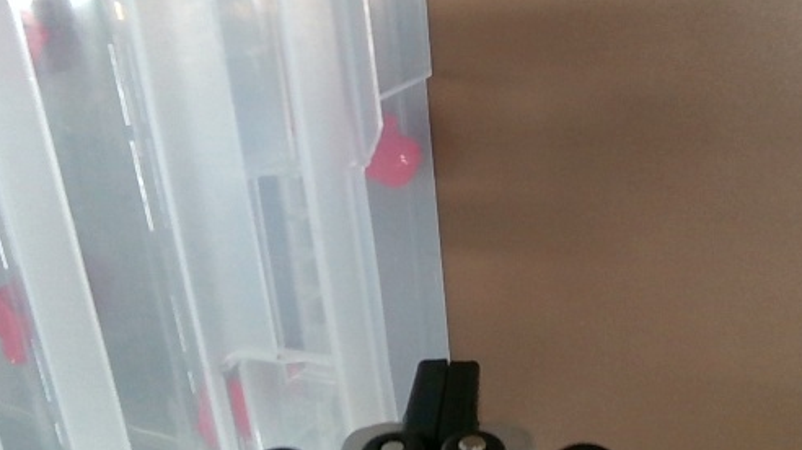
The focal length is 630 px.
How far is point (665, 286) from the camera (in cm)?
30.1
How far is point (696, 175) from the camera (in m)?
0.284
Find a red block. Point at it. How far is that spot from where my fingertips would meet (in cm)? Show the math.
Where the fingertips would meet: pixel (448, 395), depth ~ 16.4 cm
Red block: pixel (392, 155), depth ~ 30.5 cm
Ahead = object depth - fingertip depth = 30.5 - 16.4 = 14.1 cm
Right of the fingertips ~ -3.6 cm
Down from the fingertips ~ -6.5 cm
Total distance = sqrt(ahead**2 + right**2 + down**2) = sqrt(14.1**2 + (-3.6)**2 + (-6.5)**2) = 15.9 cm
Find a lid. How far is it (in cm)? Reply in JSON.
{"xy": [162, 98], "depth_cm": 20.4}
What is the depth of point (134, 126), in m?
0.221
